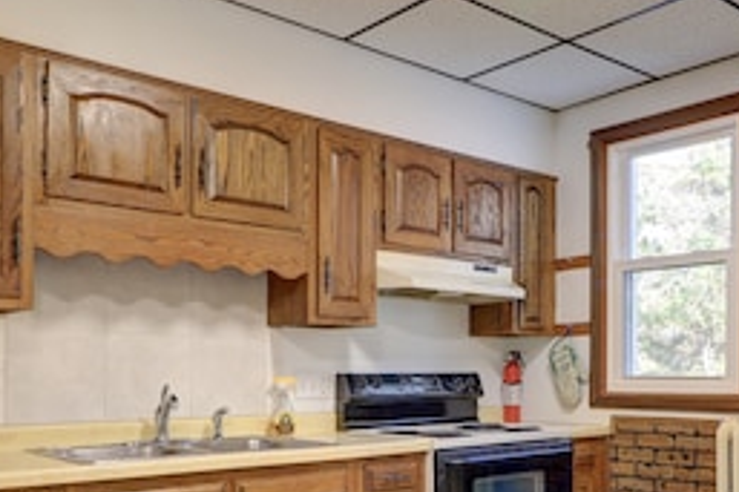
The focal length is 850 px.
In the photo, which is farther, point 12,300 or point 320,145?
point 320,145

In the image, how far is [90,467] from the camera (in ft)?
7.59

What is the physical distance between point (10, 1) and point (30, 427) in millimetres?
1258

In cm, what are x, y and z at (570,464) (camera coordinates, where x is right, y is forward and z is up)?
(83, 336, -90)

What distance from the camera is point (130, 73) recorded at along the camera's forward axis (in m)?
2.91

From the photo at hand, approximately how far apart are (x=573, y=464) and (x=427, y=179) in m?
1.33

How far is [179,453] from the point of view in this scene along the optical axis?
2859 mm

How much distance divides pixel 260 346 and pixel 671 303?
5.68 ft

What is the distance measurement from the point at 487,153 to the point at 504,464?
1452 mm

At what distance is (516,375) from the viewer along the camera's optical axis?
403 cm

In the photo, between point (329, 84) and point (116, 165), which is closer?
point (116, 165)

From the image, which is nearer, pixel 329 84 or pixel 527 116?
pixel 329 84

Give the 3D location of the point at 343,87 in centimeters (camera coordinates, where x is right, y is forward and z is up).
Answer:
(-8, 347, 59)

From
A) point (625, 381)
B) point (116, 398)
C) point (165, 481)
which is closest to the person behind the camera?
point (165, 481)

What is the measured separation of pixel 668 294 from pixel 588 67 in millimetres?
1011

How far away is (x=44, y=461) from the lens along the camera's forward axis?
241 cm

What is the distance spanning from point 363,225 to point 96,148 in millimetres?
972

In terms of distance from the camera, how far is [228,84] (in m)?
3.18

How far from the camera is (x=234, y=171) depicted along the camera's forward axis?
10.1 feet

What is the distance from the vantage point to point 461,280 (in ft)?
11.5

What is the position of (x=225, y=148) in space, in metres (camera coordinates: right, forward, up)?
(-0.46, 3.06, 0.31)

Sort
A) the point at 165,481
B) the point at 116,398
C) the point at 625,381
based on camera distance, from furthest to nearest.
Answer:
the point at 625,381 > the point at 116,398 > the point at 165,481

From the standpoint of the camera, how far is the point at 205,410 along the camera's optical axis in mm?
3155
